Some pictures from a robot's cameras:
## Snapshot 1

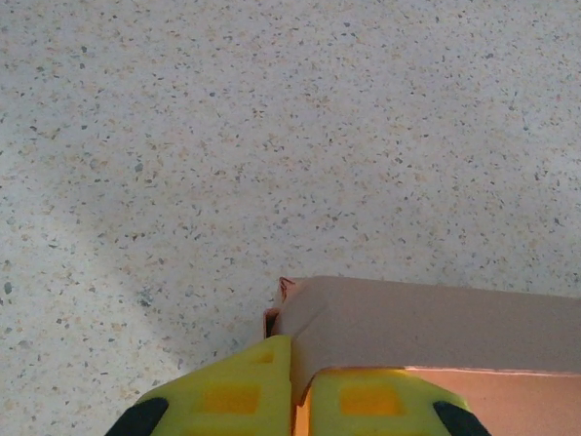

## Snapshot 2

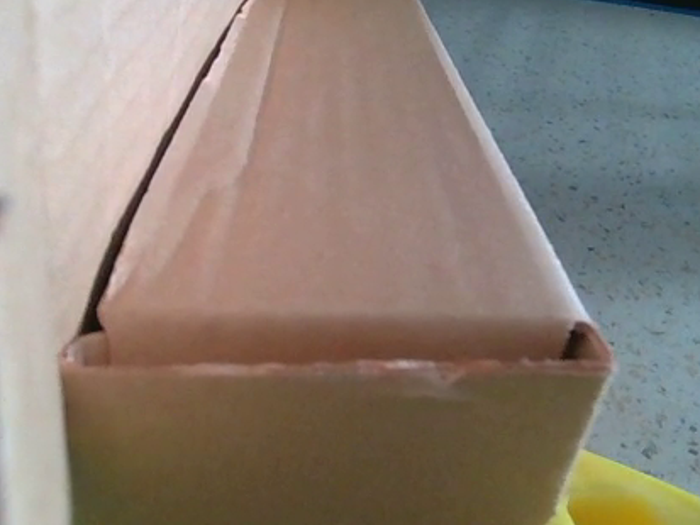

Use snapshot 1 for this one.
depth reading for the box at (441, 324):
9.6 centimeters
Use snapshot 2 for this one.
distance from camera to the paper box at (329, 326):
5.0 centimeters
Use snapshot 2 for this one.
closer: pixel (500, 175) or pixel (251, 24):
pixel (500, 175)
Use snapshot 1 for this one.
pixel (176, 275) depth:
19.6 centimeters
